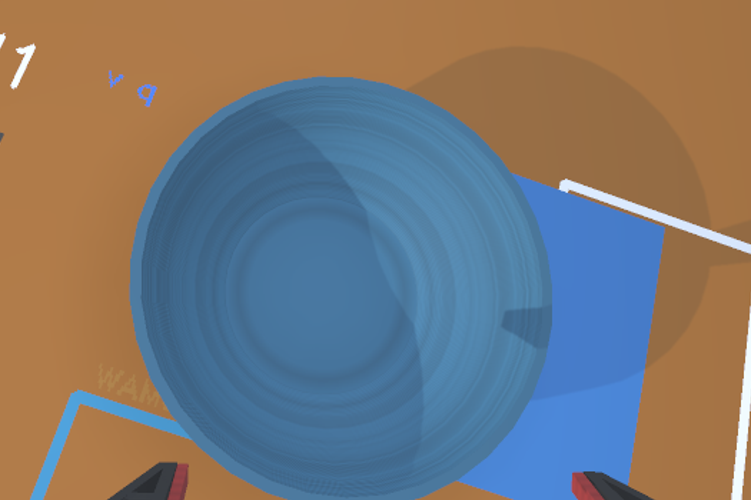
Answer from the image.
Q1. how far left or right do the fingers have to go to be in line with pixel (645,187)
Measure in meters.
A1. 0.114 right

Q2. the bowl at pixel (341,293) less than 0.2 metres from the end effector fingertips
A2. Yes.

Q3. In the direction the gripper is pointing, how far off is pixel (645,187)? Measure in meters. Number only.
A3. 0.125

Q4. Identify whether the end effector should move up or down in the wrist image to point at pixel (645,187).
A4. up

